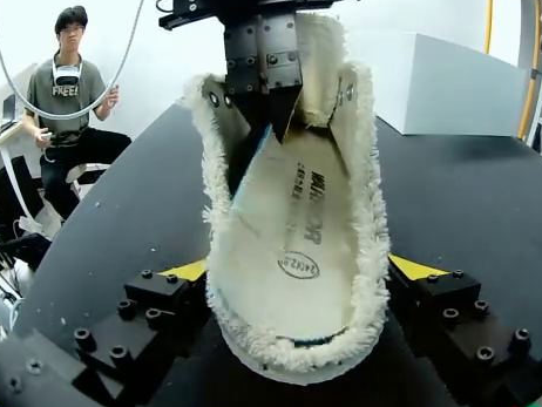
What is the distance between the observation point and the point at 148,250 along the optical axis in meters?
0.153

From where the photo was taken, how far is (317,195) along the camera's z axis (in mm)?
131

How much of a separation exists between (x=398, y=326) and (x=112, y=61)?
1.849 m

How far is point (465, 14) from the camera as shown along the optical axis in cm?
69.7

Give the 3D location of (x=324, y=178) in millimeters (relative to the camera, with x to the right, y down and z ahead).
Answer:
(31, -14, 142)

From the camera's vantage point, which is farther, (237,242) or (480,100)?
(480,100)

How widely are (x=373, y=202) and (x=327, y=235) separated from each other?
2.6 centimetres

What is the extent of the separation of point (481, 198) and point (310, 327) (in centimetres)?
20.9

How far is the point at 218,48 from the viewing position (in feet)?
3.916

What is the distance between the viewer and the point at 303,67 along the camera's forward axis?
5.75 inches

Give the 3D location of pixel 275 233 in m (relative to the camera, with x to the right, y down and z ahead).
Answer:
(0.002, 0.013, 0.107)

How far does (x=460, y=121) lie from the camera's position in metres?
0.279

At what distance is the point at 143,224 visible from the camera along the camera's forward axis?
0.175 m

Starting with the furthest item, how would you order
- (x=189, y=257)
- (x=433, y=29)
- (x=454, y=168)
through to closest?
1. (x=433, y=29)
2. (x=454, y=168)
3. (x=189, y=257)

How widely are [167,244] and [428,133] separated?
1.147ft

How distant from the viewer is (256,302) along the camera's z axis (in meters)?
0.085

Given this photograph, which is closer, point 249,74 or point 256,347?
point 256,347

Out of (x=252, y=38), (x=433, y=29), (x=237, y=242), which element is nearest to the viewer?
(x=237, y=242)

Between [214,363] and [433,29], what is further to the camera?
[433,29]

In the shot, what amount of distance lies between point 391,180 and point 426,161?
0.230 ft

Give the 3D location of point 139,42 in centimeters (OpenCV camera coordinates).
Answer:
(-88.0, -95.5, 114.6)

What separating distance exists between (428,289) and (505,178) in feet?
0.848

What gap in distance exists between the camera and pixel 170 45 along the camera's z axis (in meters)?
1.179
